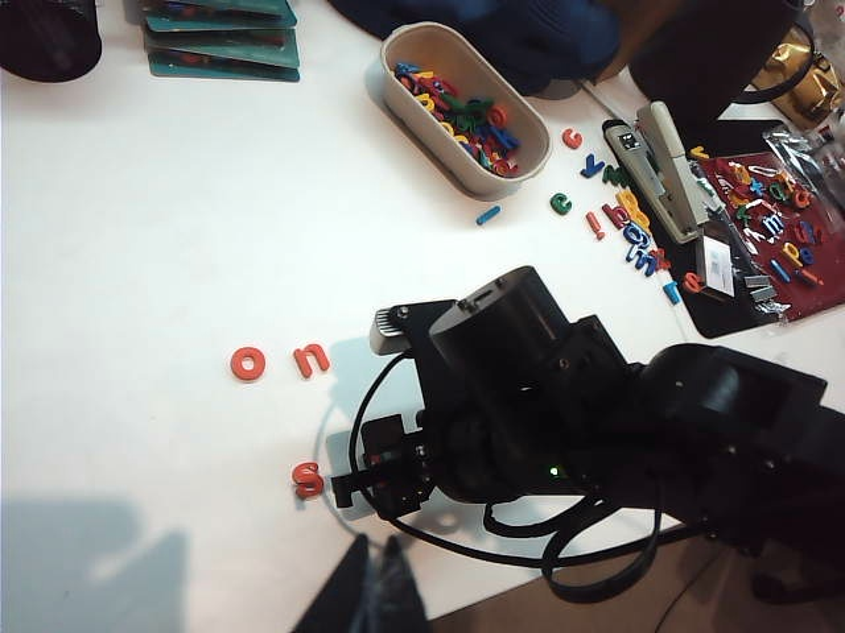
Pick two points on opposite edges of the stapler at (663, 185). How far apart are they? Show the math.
Actual size ≈ 14.4 cm
Edges: (638, 126), (687, 241)
Apparent size = √((687 − 638)² + (241 − 126)²) = 125 px
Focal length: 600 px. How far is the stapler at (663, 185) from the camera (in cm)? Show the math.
Depth = focal length × actual size / apparent size = 600 × 14.4 / 125 = 69.1 cm
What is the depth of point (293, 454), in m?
0.432
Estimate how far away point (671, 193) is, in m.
0.670
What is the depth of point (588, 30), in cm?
63.4
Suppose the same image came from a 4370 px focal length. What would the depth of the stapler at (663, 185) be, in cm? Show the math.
Depth = focal length × actual size / apparent size = 4370 × 14.4 / 125 = 503.4 cm
